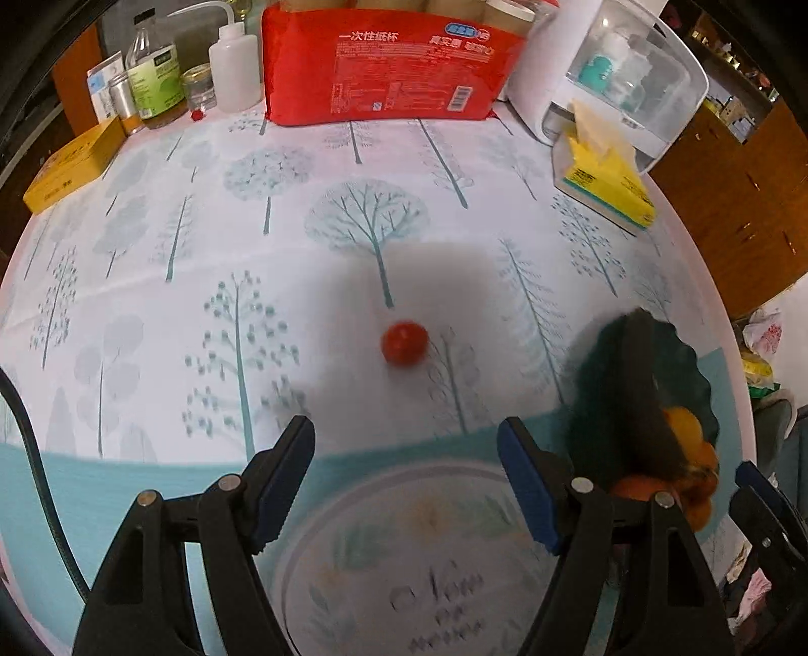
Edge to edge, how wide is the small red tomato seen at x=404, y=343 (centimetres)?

2.8

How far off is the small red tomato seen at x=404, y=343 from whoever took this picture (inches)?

6.8

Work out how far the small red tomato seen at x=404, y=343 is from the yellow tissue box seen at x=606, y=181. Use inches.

12.0

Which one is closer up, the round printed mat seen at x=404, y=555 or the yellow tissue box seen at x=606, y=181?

round printed mat

